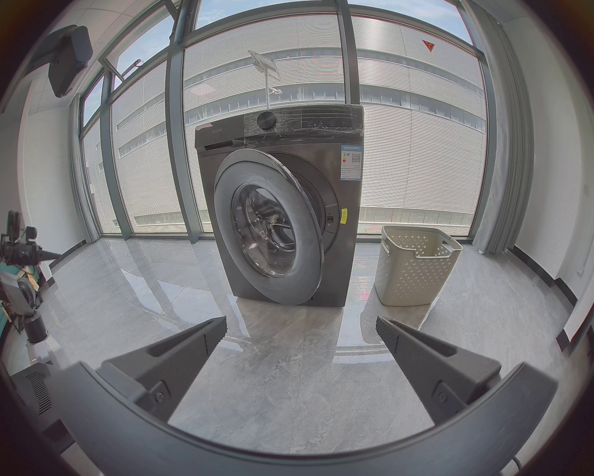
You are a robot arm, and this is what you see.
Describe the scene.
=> A dark front-loading washing machine with its round door ajar stands on a shiny grey floor, next to a light-coloured basket. Behind them, tall windows look out on a large pale building. Two dark gripper fingers reach in from the bottom of the fisheye view.
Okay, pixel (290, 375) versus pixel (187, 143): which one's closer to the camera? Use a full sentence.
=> Measured from the camera, the closer of pixel (290, 375) and pixel (187, 143) is pixel (290, 375).
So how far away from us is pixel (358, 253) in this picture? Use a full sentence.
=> Measured from the camera, pixel (358, 253) is 1.214 metres away.
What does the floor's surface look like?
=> The floor is glossy grey with a marble-like pattern and visible reflections.
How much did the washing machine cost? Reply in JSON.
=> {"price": null, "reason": "The price can't be told from the photo."}
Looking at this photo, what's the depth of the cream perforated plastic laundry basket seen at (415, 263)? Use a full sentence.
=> The range from the camera to the cream perforated plastic laundry basket seen at (415, 263) is 0.582 metres.
